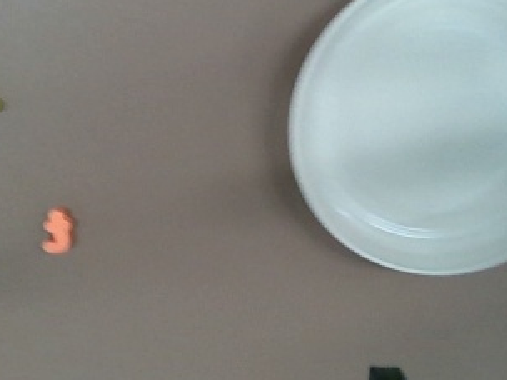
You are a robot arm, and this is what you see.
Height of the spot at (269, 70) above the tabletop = 0 mm
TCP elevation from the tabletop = 262 mm
